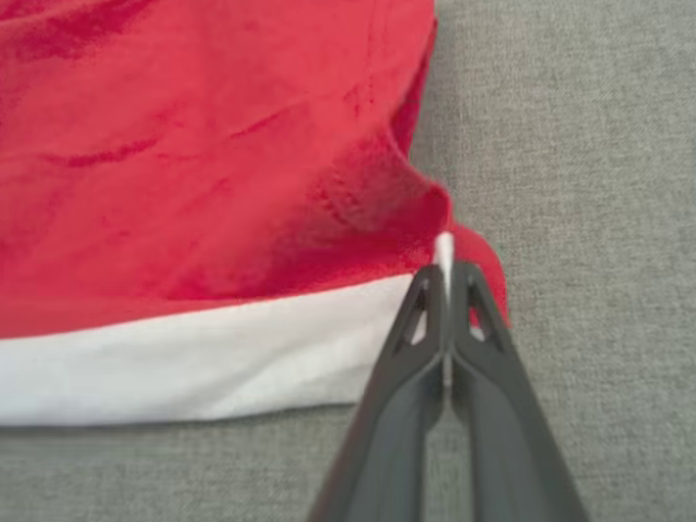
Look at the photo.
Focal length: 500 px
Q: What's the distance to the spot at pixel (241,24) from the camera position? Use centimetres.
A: That's 14.9 cm.
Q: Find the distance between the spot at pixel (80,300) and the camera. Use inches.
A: I'd say 5.3 in.
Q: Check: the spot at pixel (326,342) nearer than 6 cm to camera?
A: No.
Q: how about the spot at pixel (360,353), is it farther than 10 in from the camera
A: No.
